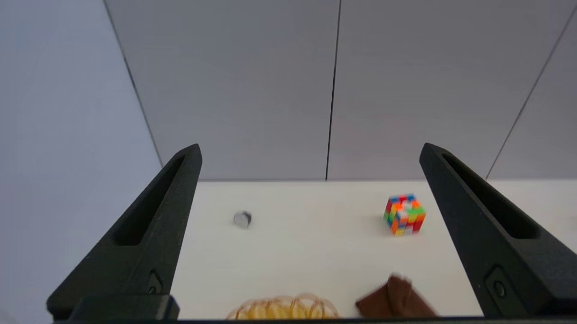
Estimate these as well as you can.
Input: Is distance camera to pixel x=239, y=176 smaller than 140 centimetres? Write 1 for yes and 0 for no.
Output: 1
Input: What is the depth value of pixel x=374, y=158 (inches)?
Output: around 27.5 inches
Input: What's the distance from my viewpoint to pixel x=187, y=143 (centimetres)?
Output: around 66.5 centimetres
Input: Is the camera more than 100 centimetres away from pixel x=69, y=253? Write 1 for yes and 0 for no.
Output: 0
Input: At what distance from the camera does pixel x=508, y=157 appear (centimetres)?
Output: around 69.7 centimetres
